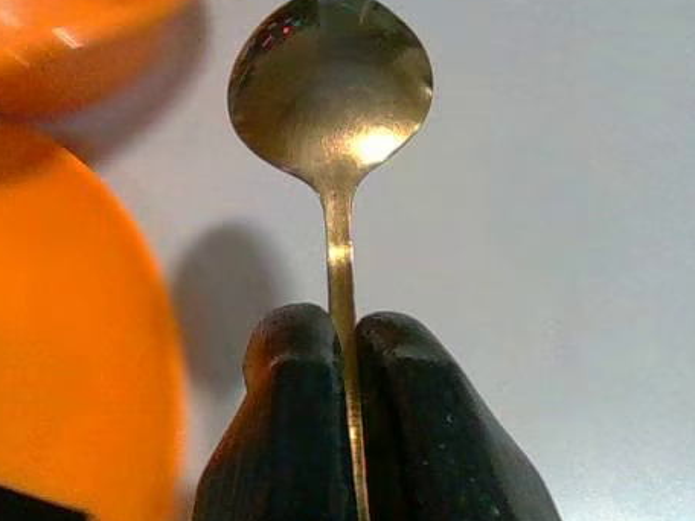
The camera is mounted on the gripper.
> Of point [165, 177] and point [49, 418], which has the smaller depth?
Point [49, 418] is closer to the camera.
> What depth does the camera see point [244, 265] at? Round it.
It's about 0.19 m away.
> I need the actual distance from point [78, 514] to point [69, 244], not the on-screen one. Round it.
They're about 0.08 m apart.
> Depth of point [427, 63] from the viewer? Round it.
Roughly 0.13 m.
